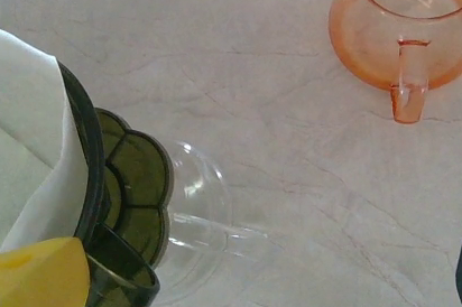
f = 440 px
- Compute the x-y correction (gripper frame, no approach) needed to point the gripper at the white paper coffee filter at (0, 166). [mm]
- 104 mm left and 26 mm down.
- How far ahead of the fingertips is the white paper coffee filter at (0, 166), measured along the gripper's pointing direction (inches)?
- 2.7 in.
